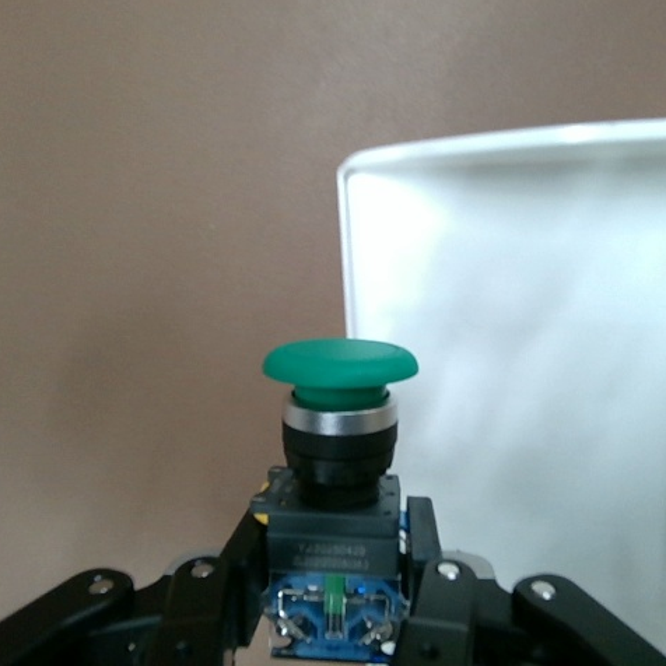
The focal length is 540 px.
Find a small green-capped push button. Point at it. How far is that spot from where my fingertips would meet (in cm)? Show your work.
Where the fingertips would meet: pixel (344, 529), depth ≈ 16.4 cm
Small green-capped push button: pixel (337, 375), depth ≈ 13.1 cm
Forward = object depth - fingertip depth = 13.1 - 16.4 = -3.3 cm
Right of the fingertips ≈ 0.1 cm
Down from the fingertips ≈ -4.9 cm
Distance = √(forward² + right² + down²) = √((-3.3)² + 0.1² + (-4.9)²) = 5.9 cm
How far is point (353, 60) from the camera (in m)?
0.279
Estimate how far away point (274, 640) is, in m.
0.136
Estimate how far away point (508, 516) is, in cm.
24.7
